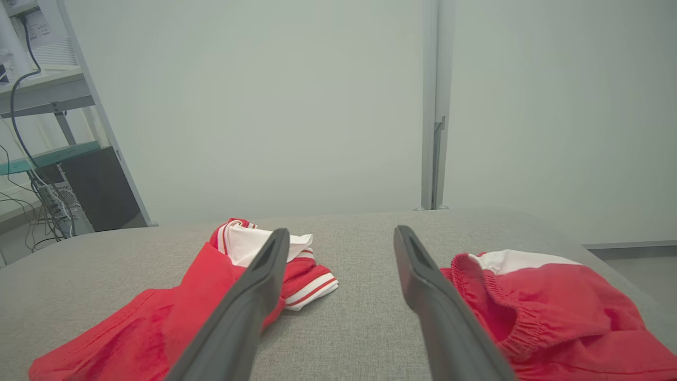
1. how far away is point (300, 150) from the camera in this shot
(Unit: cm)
78.2 cm.
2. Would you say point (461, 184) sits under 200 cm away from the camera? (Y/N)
Y.
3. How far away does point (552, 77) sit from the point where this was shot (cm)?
63.4 cm.
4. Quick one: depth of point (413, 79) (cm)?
67.2 cm.
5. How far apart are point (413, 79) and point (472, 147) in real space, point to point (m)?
0.251 m.
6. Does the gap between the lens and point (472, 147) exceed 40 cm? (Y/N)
Y.
